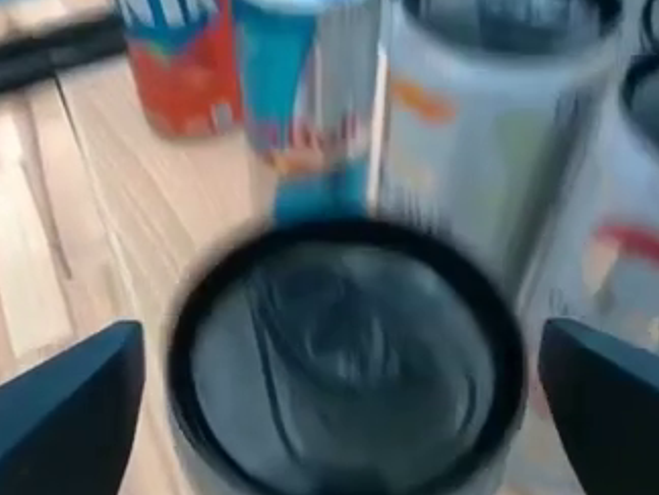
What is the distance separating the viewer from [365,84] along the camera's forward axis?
9.39 inches

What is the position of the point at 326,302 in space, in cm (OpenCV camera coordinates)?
(-0.1, 0.9, 10.9)

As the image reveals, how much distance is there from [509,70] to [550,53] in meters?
0.011

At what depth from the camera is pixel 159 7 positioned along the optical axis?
293 millimetres

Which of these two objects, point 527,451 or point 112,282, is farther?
point 112,282

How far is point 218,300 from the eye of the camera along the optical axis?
109mm

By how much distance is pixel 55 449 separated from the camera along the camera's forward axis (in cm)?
7.3

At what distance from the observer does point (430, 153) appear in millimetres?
173

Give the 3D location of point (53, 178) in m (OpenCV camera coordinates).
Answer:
(-0.238, -0.059, 0.550)

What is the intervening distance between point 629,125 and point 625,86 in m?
0.012

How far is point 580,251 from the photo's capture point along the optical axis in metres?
0.159

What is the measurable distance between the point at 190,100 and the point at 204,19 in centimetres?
4.7

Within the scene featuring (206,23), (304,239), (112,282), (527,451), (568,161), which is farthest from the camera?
(112,282)

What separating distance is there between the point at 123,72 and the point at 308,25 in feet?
0.755

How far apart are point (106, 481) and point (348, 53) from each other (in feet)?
0.553

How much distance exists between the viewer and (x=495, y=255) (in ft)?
0.638

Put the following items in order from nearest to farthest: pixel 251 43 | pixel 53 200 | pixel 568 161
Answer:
pixel 568 161
pixel 251 43
pixel 53 200

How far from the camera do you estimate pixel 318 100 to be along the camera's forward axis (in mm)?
231

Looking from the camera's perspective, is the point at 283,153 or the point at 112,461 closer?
the point at 112,461

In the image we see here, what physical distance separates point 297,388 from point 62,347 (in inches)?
15.36

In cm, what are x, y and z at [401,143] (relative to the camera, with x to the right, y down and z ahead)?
(1.9, -2.8, 18.1)

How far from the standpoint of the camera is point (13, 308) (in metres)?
0.463

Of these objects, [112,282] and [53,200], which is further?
[53,200]
